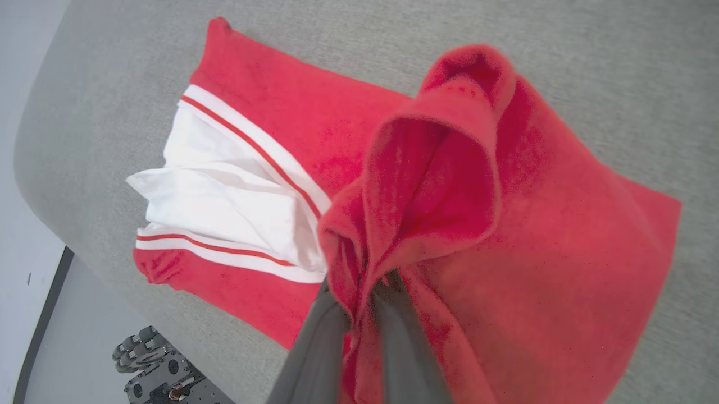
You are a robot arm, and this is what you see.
[INFO] the red shirt at [561, 252] to the grey cushion at [561, 56] dist: 0.101 meters.
[INFO] relative depth the grey cushion at [561, 56] wrt the spot at [630, 196]: 0.022 meters.
[INFO] greater camera distance (the spot at [519, 234], the spot at [259, 303]): The spot at [259, 303].
[INFO] the red shirt at [561, 252] observed depth: 0.125 meters.
[INFO] the spot at [411, 78] or the spot at [576, 247] nearer camera: The spot at [576, 247].
[INFO] the spot at [411, 78] ↔ the spot at [519, 234] distance: 0.104 meters.
[INFO] farther from viewpoint the spot at [92, 77] vs the spot at [242, 276]: The spot at [92, 77].
